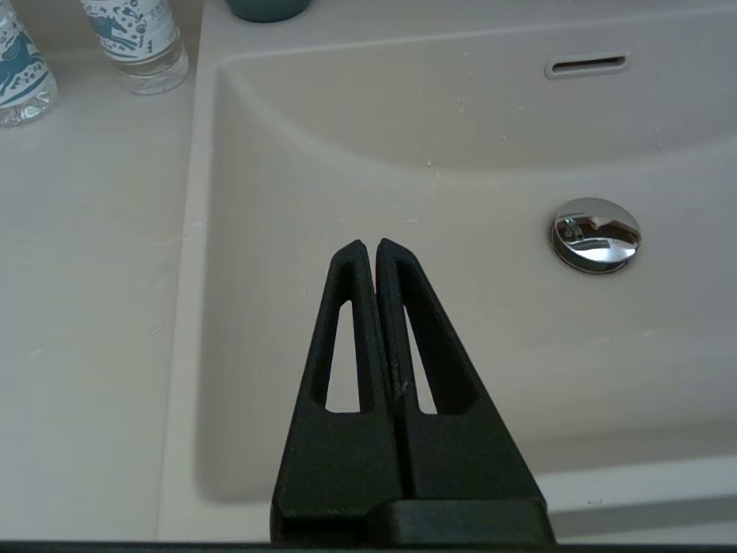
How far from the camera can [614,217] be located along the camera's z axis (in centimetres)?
43.8

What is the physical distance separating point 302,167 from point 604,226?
253 mm

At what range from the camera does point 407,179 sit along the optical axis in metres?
0.459

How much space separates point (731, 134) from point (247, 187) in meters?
0.412

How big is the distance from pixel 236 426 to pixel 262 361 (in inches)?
2.11

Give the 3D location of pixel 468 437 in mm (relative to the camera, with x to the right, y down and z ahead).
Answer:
(15, 25, 80)

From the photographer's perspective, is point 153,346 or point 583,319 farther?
point 583,319

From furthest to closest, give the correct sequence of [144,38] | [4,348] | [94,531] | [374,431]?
[144,38] > [4,348] > [94,531] > [374,431]

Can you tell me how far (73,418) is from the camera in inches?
11.37

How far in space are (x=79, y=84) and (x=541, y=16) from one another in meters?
0.405

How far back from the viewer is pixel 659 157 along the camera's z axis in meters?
0.469

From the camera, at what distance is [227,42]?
39.2cm

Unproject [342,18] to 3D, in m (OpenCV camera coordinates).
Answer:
(-0.022, -0.206, 0.407)

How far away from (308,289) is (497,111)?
0.221 metres

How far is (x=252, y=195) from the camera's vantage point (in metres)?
0.359

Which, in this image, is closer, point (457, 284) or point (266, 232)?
point (266, 232)

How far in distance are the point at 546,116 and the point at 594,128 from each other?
0.046m

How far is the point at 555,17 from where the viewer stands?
1.324 feet

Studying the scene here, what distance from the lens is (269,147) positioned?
408mm

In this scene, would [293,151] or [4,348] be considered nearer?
[4,348]

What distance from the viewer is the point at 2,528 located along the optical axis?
255 millimetres

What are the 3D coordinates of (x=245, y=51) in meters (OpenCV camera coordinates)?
(-0.095, -0.173, 0.386)

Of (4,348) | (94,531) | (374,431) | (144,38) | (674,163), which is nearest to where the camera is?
(374,431)
